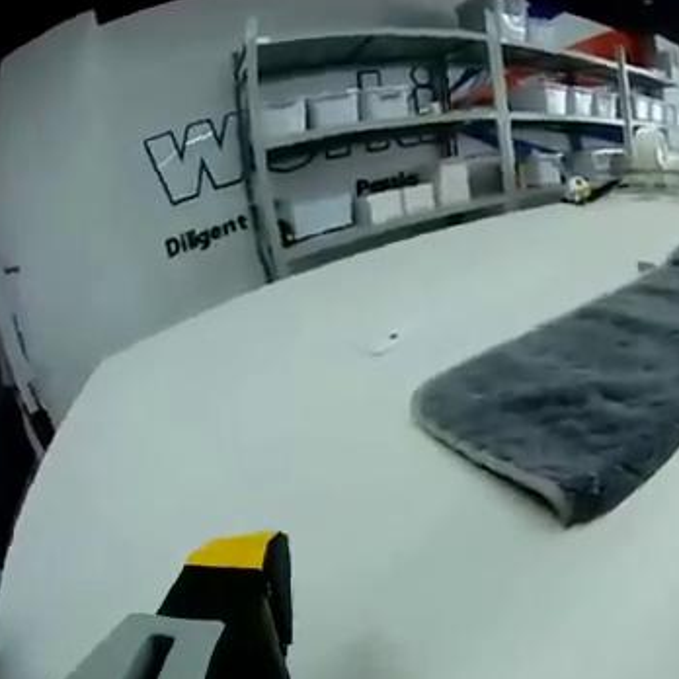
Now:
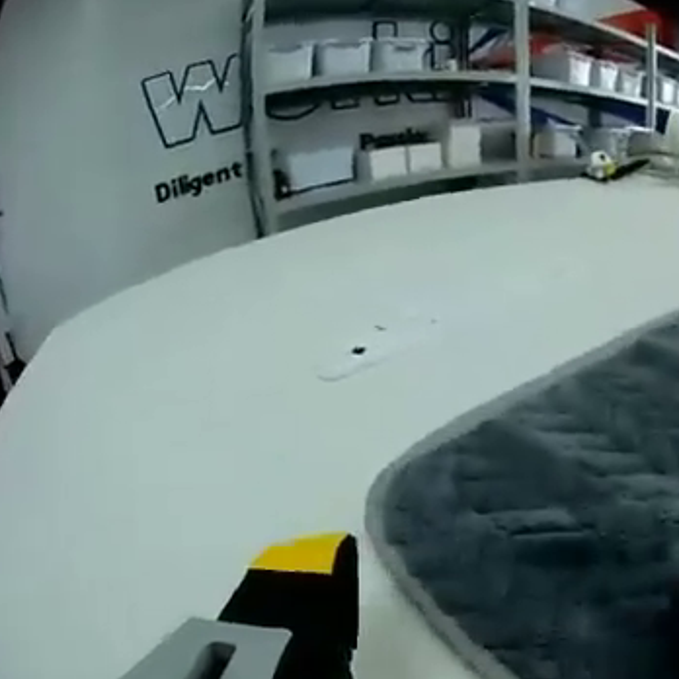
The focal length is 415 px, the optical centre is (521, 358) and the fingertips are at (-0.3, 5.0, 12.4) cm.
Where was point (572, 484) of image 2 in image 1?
[534, 375]
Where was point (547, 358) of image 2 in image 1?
[521, 327]
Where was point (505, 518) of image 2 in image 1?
[494, 393]
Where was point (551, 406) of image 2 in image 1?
[522, 345]
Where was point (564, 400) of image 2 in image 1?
[531, 341]
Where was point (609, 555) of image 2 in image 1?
[555, 402]
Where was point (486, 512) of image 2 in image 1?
[483, 392]
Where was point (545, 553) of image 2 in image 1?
[517, 404]
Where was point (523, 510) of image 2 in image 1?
[505, 388]
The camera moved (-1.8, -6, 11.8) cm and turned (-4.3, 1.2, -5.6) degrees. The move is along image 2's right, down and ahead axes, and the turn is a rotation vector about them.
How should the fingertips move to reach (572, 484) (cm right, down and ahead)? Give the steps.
In image 1: (534, 375)
Lens distortion: small
With the camera's turn undone = (534, 375) rotated by (4.3, -1.2, 5.6) degrees = (525, 345)
Parallax in y = 345 - 484 = -139 px
Pixels from centre = 345 - 358 = -13 px
Depth = (focal length · move down - pixels from centre · move ahead) / parallax = (415 · (-6) - (-13) · 11.8) / (-139) = (-2490 - (-153.4)) / (-139) = -2336.6 / (-139) = 16.8 cm
Right of the camera ≈ 2.2 cm
Down from the camera ≈ 5.3 cm
Offset = (right, down, depth) - fingertips = (2.2, 5.3, 16.8) - (-0.3, 5.0, 12.4) = (2.5, 0.3, 4.4) cm
Between the fingers? no
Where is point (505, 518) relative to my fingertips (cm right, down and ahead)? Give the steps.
In image 1: (494, 393)
Lens distortion: small
With the camera's turn undone = (494, 393) rotated by (4.3, -1.2, 5.6) degrees = (484, 359)
Parallax in y = 359 - 518 = -159 px
Pixels from centre = 359 - 358 = 1 px
Depth = (focal length · move down - pixels from centre · move ahead) / parallax = (415 · (-6) - 1 · 11.8) / (-159) = (-2490 - 11.8) / (-159) = -2501.8 / (-159) = 15.7 cm
Right of the camera ≈ -0.6 cm
Down from the camera ≈ 6.4 cm
Offset = (right, down, depth) - fingertips = (-0.6, 6.4, 15.7) - (-0.3, 5.0, 12.4) = (-0.3, 1.4, 3.3) cm
Between the fingers? no
